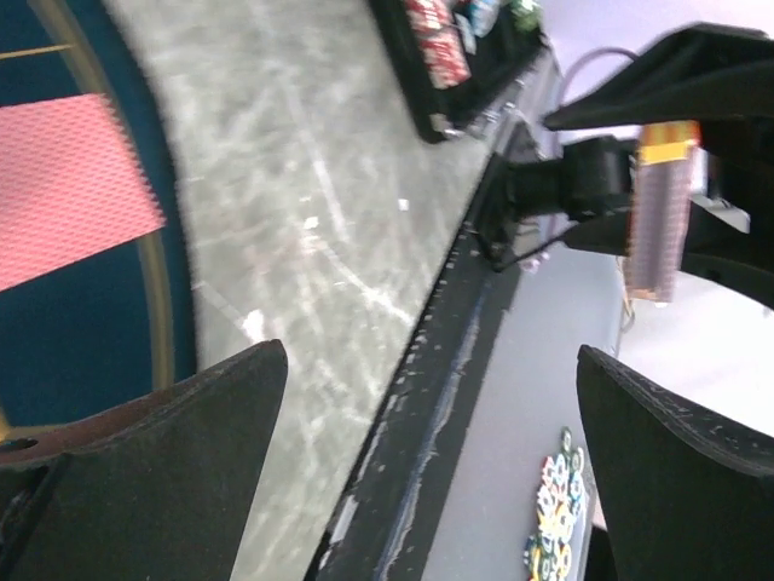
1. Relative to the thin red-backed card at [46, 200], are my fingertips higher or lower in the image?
lower
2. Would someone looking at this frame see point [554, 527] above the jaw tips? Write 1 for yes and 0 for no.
0
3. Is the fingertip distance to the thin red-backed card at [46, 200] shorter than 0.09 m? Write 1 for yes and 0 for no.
0
